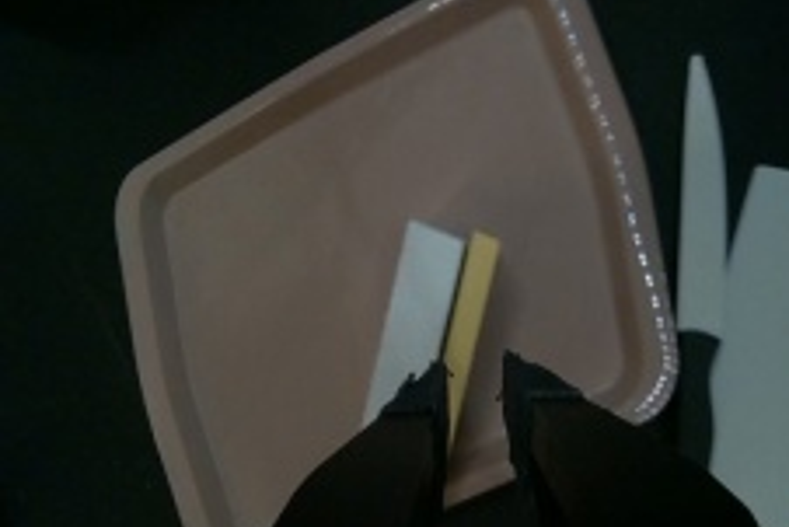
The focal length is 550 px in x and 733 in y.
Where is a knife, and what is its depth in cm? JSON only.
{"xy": [692, 225], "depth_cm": 20.7}
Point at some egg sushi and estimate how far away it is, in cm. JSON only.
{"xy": [445, 301], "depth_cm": 19.0}
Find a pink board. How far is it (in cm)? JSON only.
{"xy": [281, 207], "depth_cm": 23.9}
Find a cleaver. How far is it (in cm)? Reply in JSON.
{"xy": [787, 329], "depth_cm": 20.1}
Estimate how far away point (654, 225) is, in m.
0.20
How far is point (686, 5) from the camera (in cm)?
21.1
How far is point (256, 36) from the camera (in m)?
0.25
